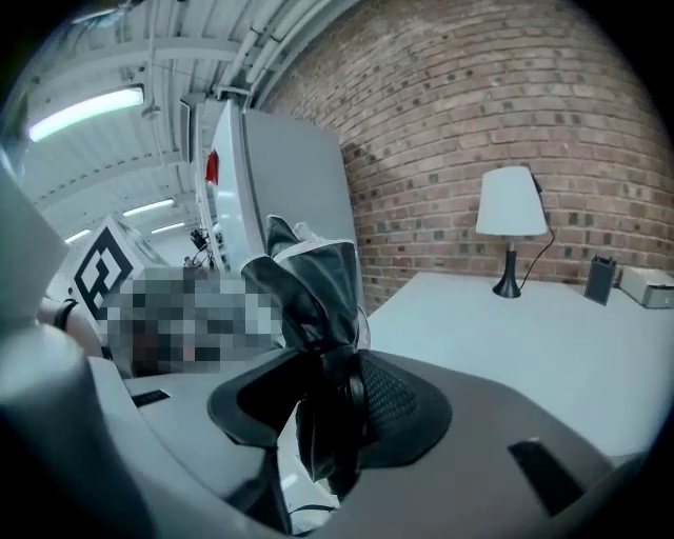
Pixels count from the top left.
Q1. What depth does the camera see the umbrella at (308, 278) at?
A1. 103 mm

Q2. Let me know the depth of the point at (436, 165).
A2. 500 mm

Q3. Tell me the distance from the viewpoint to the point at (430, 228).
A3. 606 mm

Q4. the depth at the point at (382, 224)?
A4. 757 mm

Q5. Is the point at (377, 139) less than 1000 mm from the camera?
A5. yes

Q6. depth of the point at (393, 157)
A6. 602 mm

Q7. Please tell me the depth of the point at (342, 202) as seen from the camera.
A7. 732 mm

